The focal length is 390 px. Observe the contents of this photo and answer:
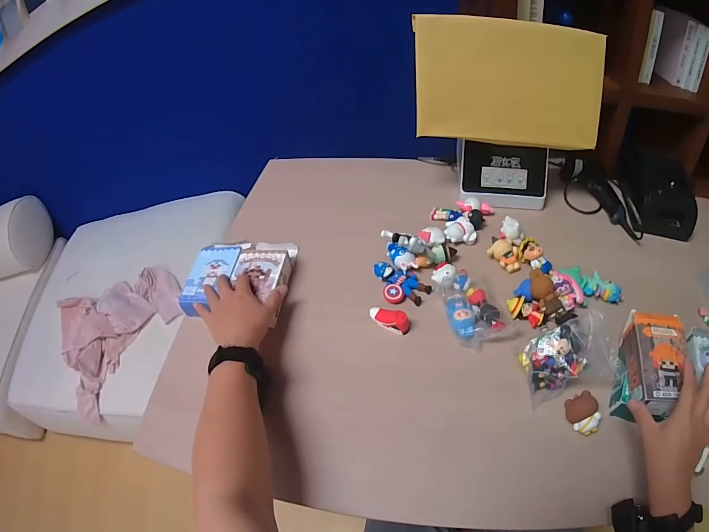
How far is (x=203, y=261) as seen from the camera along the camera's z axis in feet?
2.00

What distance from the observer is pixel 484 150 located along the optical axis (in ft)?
2.01

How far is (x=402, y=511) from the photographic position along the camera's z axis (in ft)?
1.25

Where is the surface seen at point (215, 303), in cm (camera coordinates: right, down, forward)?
(-19.2, 4.9, 51.0)

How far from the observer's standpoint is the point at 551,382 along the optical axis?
42.1 centimetres

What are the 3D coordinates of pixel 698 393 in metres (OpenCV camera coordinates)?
(0.355, 0.127, 0.269)

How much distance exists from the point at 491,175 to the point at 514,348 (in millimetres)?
306

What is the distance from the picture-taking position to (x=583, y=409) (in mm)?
380

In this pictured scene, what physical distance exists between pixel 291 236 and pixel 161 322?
0.64 m

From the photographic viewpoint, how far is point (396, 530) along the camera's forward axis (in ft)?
1.67

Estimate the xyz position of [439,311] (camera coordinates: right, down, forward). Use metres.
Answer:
(0.117, 0.062, 0.527)

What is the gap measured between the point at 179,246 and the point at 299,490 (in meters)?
1.09

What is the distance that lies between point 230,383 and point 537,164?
22.66 inches

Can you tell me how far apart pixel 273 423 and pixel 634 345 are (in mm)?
460

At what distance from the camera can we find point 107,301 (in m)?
1.10

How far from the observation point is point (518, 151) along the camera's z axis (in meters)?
0.60

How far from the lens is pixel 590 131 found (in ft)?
1.71
